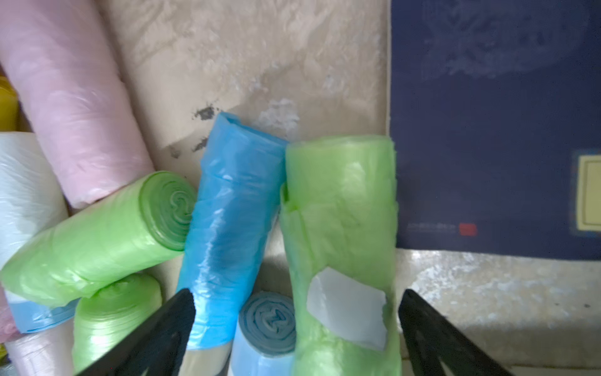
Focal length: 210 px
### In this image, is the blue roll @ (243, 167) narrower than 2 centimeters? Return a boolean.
False

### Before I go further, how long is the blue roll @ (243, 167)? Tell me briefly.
It measures roughly 12.4 centimeters.

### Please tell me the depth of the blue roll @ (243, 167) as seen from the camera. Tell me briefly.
I'd estimate 10.9 centimeters.

